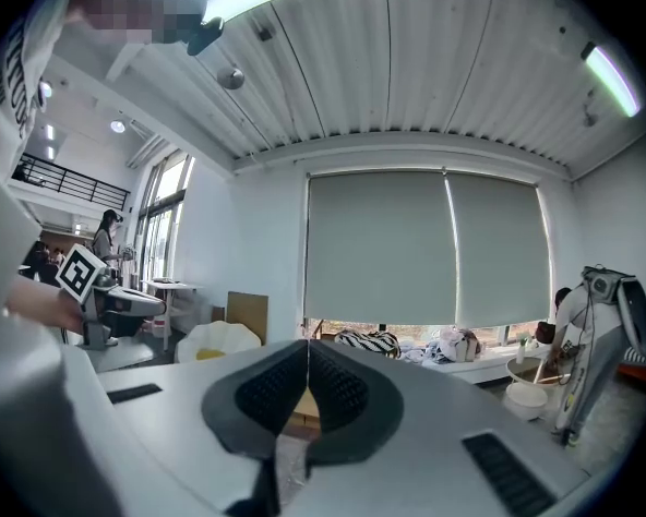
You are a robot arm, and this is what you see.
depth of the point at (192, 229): 224.6cm
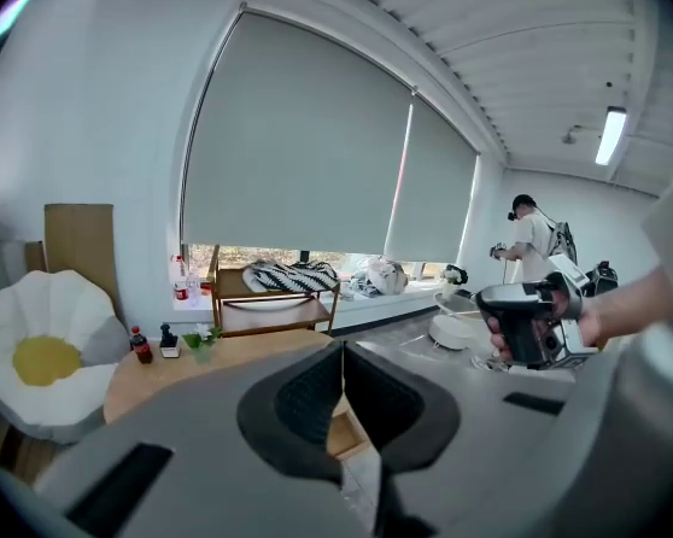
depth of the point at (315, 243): 145.2cm
